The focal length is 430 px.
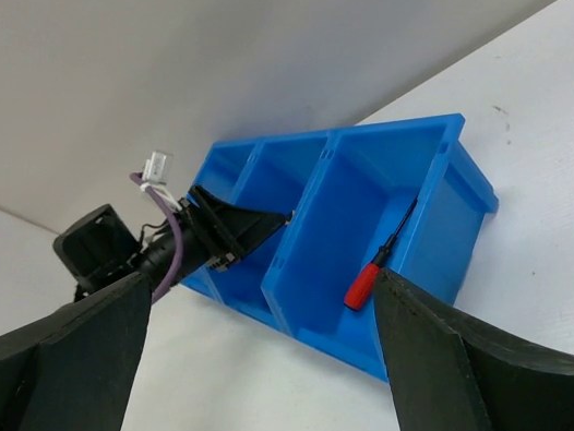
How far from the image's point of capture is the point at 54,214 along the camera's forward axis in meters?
0.886

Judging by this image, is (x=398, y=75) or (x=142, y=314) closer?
(x=142, y=314)

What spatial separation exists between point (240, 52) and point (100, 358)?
550mm

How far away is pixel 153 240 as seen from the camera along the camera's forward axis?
474 mm

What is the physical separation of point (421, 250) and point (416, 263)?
13mm

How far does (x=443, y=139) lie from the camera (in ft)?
1.226

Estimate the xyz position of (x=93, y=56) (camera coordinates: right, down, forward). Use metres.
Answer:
(-0.274, -0.225, 0.603)

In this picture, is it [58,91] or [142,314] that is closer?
[142,314]

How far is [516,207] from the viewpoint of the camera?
41.7 centimetres

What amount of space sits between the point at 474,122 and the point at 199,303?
508mm

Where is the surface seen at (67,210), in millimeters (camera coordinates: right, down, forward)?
(-454, -11, 873)

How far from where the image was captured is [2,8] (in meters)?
0.553

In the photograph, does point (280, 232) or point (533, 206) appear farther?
point (280, 232)

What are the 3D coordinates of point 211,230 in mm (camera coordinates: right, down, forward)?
(-83, 17, 471)

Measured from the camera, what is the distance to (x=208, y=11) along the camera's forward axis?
54.8 cm

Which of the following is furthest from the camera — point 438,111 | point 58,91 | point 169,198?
point 58,91

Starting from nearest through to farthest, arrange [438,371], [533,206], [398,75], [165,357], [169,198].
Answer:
1. [438,371]
2. [533,206]
3. [169,198]
4. [398,75]
5. [165,357]

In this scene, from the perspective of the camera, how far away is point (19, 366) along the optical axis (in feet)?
0.239

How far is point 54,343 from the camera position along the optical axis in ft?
0.277

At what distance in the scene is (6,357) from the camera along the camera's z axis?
75 mm

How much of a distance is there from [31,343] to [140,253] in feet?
1.266

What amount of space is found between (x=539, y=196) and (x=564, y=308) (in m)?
0.110

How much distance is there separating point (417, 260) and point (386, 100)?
1.138 ft
